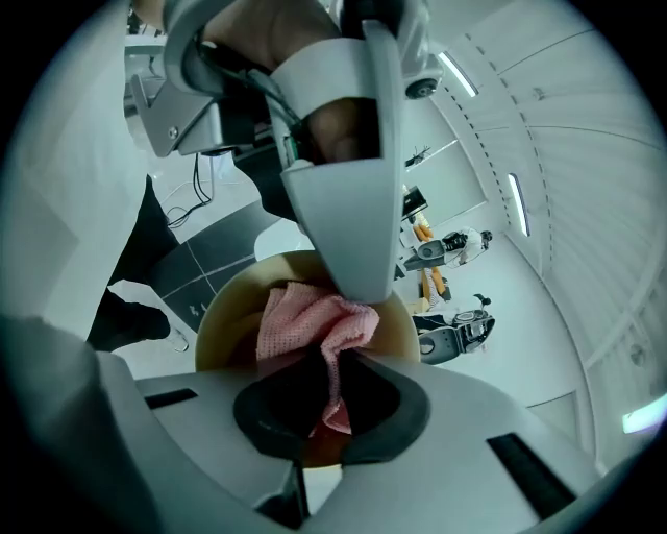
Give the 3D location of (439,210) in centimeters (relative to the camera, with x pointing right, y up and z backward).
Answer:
(261.3, 146.4, -347.6)

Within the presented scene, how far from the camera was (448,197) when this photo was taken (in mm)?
3199

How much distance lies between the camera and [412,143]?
278.7 cm

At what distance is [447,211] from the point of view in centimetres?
339.4

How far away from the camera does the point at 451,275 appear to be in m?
3.504

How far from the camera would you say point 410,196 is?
126.65 inches

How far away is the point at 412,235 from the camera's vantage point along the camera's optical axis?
12.008 feet

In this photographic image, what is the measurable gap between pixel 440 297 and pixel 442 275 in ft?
2.922

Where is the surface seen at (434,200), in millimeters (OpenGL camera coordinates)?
(2424, 1665, -3393)

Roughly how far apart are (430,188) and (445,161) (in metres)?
0.731

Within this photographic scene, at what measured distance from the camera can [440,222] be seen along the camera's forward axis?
143.59 inches

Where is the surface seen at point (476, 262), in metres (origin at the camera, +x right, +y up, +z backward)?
(3.509, 0.129, -3.180)

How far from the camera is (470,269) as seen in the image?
10.530ft

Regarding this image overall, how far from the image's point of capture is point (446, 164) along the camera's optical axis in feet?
9.128

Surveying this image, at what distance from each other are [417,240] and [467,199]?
165.8 centimetres

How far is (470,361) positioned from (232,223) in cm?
351.8
